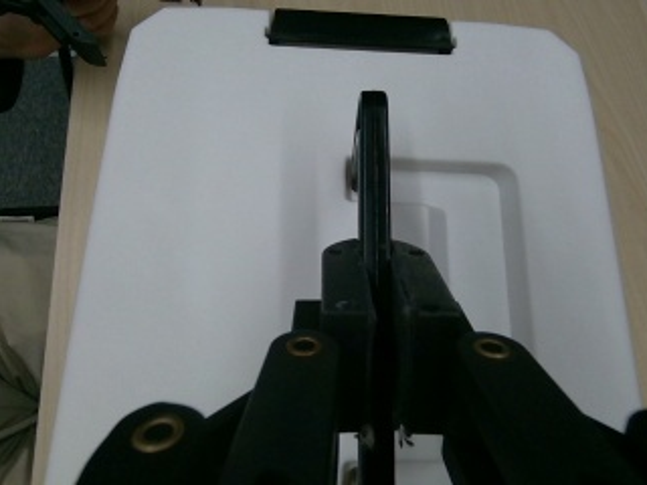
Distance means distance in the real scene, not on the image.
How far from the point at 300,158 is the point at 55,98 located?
1.268 metres

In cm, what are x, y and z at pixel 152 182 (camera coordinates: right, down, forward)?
(-5.2, -1.8, 13.5)

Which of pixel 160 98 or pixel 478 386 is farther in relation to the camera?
pixel 160 98

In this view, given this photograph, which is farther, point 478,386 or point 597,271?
point 597,271

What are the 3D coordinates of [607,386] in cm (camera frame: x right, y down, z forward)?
(8.1, 4.1, 12.4)

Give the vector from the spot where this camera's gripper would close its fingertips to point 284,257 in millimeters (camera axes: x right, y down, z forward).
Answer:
(-21, -4, 17)

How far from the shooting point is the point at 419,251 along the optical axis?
0.105 m

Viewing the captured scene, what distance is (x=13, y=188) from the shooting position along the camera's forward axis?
105.7 cm

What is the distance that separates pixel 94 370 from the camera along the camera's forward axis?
0.361ft

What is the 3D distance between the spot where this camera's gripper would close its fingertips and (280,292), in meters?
0.026

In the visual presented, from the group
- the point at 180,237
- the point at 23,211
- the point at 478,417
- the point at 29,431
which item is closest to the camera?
the point at 478,417

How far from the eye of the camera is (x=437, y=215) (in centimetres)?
15.0

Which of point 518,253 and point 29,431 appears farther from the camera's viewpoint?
point 29,431

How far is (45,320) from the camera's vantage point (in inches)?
15.65

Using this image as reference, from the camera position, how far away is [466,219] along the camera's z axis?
0.496 feet

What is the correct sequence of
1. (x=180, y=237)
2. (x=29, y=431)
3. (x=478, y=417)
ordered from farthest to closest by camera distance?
1. (x=29, y=431)
2. (x=180, y=237)
3. (x=478, y=417)

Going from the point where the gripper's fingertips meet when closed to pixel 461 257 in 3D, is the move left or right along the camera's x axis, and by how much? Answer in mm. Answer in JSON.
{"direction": "right", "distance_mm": 36}

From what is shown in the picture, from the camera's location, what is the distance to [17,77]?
0.393 m

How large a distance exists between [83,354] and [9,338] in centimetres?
36.3

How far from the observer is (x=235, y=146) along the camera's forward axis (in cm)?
14.3

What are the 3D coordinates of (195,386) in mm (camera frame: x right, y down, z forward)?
(-33, 37, 112)

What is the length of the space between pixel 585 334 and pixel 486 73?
99 mm

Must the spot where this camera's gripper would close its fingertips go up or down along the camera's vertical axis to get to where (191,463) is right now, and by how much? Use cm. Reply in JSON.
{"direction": "down", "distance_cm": 1.8}

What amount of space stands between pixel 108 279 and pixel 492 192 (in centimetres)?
12.8

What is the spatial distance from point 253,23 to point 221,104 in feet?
0.125

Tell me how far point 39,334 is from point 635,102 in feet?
2.001

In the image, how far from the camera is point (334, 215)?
13.8cm
